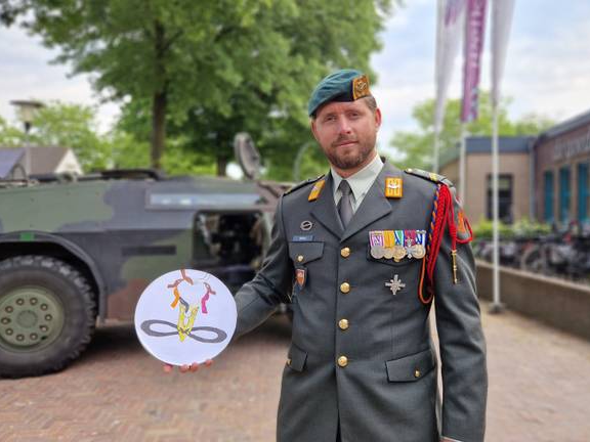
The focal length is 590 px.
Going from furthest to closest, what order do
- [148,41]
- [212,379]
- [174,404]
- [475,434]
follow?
[148,41], [212,379], [174,404], [475,434]

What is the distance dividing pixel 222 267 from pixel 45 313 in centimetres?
267

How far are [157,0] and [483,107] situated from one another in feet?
173

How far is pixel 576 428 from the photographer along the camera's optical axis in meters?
4.13

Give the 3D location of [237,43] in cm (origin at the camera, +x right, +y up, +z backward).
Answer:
(-116, 359, -1206)

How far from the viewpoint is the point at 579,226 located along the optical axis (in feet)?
40.0

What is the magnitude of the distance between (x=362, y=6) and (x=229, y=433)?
14.1 metres

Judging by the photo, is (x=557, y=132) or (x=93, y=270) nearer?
(x=93, y=270)

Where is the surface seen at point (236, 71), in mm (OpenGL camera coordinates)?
(-1185, 3032, -12059)

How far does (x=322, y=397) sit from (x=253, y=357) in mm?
4035

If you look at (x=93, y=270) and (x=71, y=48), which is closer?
(x=93, y=270)

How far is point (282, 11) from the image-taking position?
1147 centimetres

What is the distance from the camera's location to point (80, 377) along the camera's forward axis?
3214mm

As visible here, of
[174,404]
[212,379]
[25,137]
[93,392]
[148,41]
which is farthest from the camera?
[148,41]

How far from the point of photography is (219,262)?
702 centimetres

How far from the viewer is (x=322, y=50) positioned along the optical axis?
53.3 feet

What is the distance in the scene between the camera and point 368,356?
74.3 inches

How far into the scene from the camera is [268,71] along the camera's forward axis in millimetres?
12528

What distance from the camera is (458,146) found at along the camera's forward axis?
29.7 m

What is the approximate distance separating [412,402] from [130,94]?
40.4 ft

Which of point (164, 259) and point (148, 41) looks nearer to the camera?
point (164, 259)

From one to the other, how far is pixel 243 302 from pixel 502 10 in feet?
27.2

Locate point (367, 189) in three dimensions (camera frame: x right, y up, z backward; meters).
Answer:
(0.25, 0.11, -2.00)
